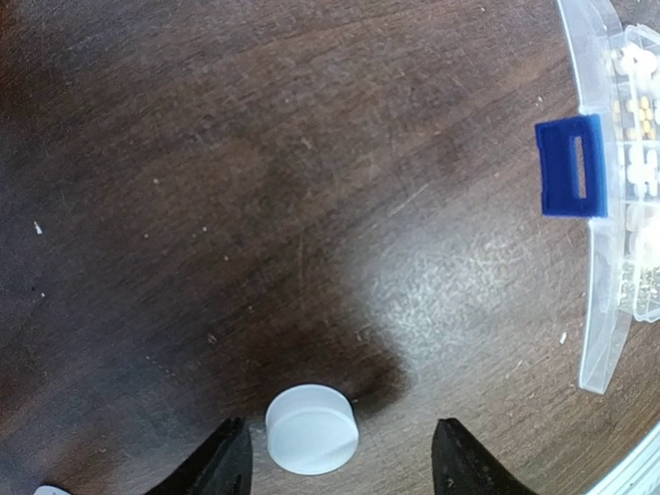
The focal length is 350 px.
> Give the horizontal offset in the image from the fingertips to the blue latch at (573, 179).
5.6 cm right, roughly.
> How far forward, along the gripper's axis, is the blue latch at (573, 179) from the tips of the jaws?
Roughly 0.9 cm ahead of the tips.
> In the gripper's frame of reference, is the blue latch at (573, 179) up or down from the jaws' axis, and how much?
7.5 cm up in the wrist view.
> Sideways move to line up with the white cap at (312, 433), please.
From here, 0.9 cm left.
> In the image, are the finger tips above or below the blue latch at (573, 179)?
In the image, the finger tips are below the blue latch at (573, 179).
